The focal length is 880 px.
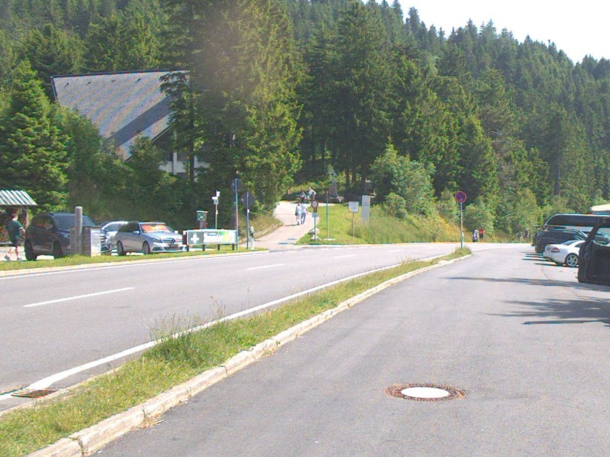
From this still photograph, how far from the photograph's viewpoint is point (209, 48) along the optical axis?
62059 mm

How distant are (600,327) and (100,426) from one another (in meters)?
8.92

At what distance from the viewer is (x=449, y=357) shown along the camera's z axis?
10.1m

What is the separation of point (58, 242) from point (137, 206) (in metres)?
28.1

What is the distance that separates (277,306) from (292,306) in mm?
233

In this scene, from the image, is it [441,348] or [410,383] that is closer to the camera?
[410,383]

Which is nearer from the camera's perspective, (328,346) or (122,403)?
(122,403)

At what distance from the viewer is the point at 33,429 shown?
19.9 feet

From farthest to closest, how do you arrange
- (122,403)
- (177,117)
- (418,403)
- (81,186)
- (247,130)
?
1. (177,117)
2. (247,130)
3. (81,186)
4. (418,403)
5. (122,403)

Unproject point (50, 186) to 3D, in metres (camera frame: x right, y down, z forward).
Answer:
(-15.27, -2.44, 55.00)

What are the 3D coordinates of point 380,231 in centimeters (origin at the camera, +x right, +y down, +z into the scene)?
(641, 22, 7487)

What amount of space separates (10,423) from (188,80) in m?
68.7

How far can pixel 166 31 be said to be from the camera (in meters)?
71.9

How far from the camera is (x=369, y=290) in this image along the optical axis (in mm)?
18271

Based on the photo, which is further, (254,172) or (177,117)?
(177,117)

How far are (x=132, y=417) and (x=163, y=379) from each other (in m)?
1.34

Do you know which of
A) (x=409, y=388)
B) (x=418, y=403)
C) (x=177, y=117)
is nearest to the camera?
(x=418, y=403)

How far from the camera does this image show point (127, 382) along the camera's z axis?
762 cm

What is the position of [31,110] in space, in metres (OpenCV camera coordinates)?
(-16.39, -6.77, 54.96)

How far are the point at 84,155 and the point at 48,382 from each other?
5218 cm

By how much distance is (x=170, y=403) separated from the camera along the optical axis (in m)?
7.30

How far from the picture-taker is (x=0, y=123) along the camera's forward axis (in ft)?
185

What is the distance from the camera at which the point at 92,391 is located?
7099 mm
